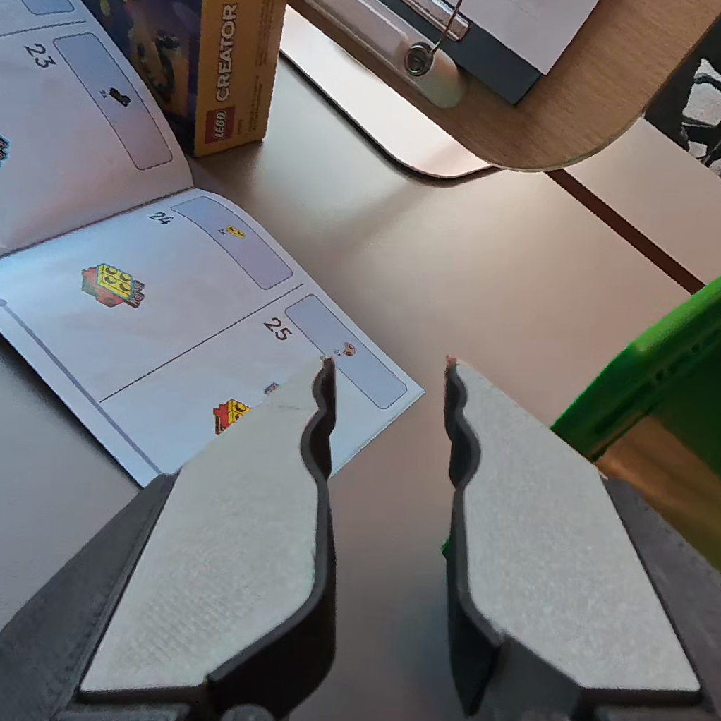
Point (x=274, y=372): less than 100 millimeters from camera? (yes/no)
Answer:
no
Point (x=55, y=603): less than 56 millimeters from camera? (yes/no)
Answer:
no
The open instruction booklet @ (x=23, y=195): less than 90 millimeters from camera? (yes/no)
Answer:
no
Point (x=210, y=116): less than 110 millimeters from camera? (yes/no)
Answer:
no
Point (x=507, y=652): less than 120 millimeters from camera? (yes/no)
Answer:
yes
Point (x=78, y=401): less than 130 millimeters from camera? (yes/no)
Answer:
no
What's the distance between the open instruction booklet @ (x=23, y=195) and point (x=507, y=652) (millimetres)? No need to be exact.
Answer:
221 millimeters
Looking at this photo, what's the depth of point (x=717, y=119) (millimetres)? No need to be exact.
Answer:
2148 millimeters
